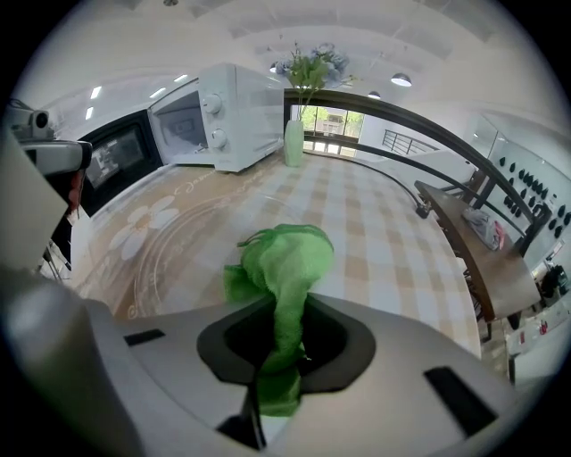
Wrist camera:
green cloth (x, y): (283, 259)
